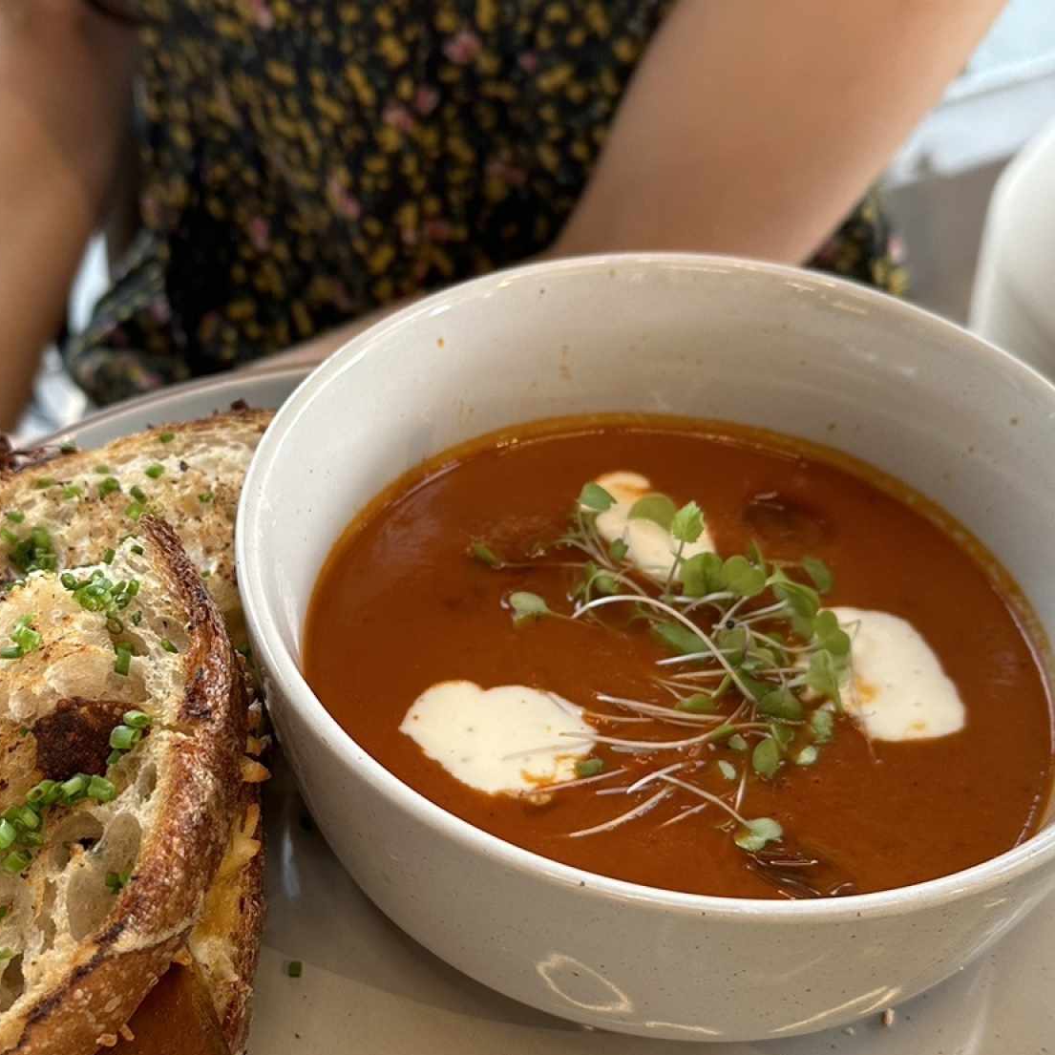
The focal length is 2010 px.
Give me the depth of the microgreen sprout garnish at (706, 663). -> 30.1 cm
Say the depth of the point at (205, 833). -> 27.0 cm
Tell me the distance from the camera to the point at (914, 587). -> 32.2 cm
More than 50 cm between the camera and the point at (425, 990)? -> no
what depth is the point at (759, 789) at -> 28.4 cm
